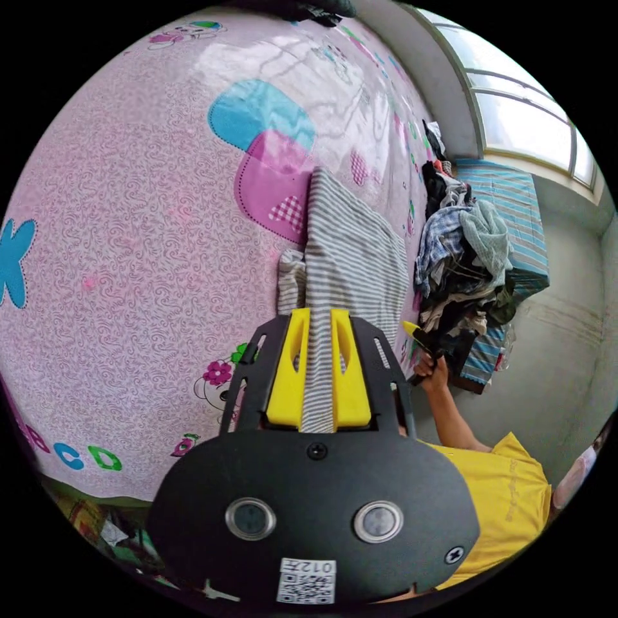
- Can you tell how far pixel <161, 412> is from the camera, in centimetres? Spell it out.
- Fourteen centimetres
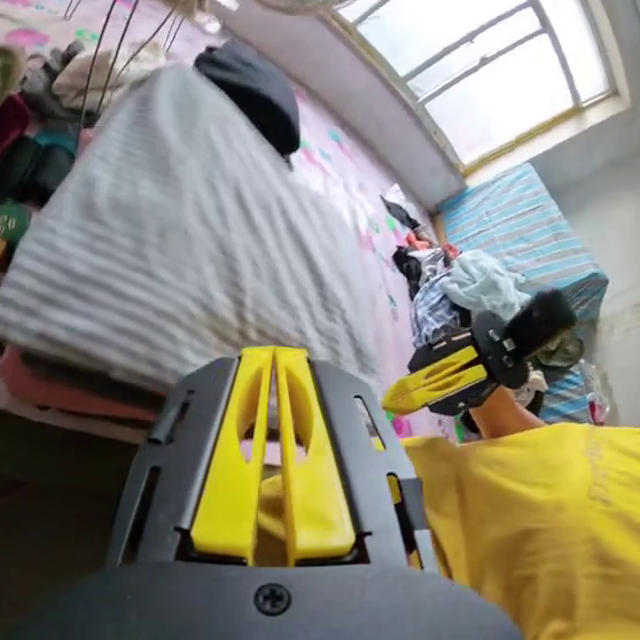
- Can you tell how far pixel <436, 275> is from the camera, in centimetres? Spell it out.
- One hundred fifty-six centimetres
